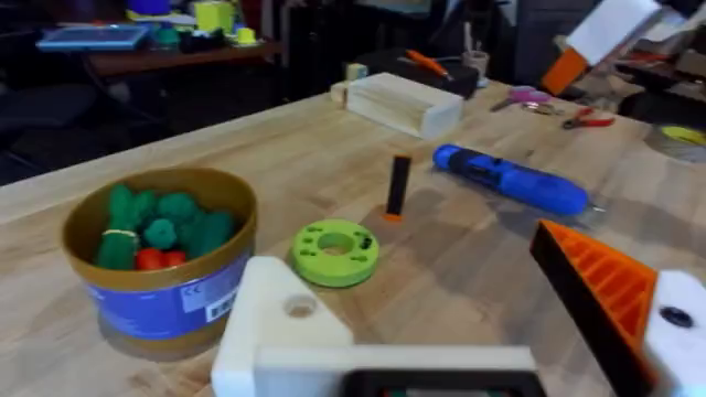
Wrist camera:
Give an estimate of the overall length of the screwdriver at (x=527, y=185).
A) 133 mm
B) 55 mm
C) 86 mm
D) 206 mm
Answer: D) 206 mm
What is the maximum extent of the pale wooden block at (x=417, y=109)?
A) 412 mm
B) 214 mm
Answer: B) 214 mm
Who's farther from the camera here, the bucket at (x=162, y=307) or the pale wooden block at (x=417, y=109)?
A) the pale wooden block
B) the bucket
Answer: A) the pale wooden block
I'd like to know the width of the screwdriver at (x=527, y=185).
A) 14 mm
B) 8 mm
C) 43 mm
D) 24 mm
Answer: C) 43 mm
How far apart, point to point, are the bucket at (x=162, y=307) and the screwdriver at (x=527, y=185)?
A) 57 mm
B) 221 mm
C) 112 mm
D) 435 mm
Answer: D) 435 mm
